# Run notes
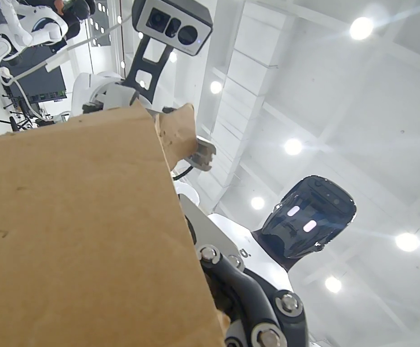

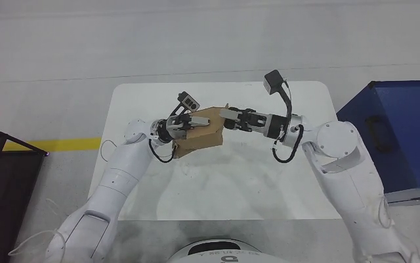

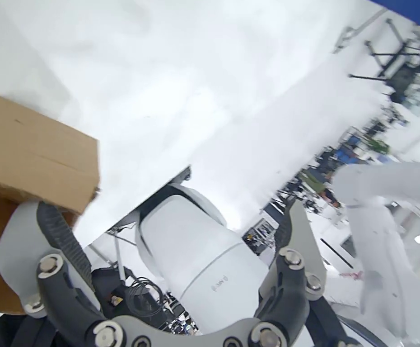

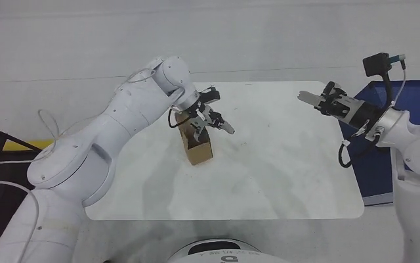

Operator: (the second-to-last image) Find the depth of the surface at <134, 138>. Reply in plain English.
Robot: As far as I can tell, the surface at <134, 138> is 0.27 m from the camera.
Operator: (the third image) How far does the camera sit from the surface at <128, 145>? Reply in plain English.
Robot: Looking through the camera, the surface at <128, 145> is about 0.27 m away.
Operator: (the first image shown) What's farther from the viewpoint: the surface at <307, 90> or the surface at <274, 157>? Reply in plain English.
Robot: Measured from the camera, the farther of the surface at <307, 90> and the surface at <274, 157> is the surface at <274, 157>.
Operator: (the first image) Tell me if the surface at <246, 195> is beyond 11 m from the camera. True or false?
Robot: false
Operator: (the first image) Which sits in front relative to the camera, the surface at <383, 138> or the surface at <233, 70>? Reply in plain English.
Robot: Comparing how far the surface at <383, 138> and the surface at <233, 70> are from the camera, the nearer is the surface at <383, 138>.
